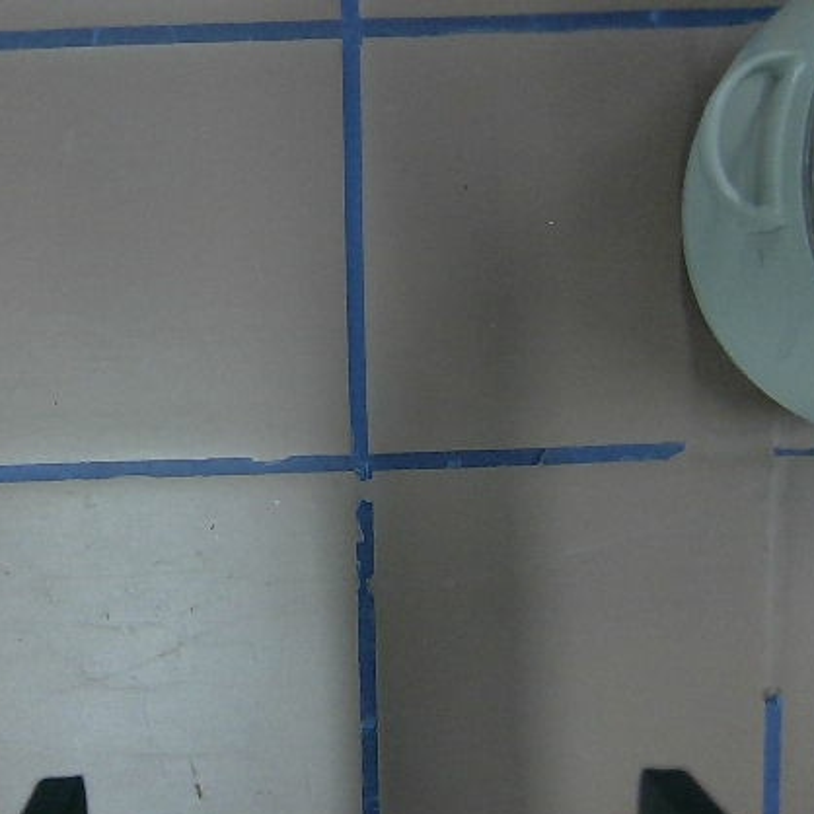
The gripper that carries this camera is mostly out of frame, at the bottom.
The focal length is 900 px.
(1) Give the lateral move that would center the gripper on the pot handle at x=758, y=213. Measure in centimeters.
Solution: 19.0 cm right
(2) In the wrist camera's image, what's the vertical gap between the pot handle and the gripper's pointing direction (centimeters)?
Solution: 14.2 cm up
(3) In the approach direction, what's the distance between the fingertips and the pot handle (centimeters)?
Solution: 24.8 cm
